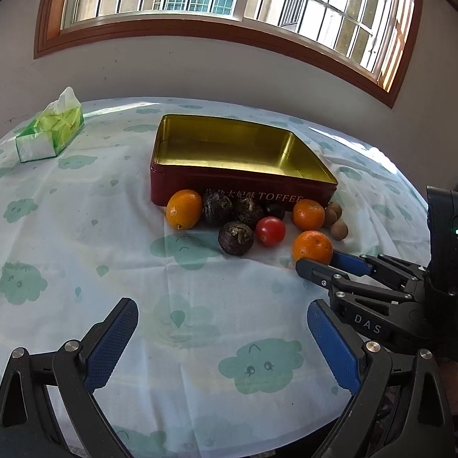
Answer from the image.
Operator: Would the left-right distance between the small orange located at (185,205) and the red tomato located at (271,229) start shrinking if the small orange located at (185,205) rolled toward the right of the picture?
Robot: yes
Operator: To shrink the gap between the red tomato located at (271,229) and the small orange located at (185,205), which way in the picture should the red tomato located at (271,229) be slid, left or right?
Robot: left
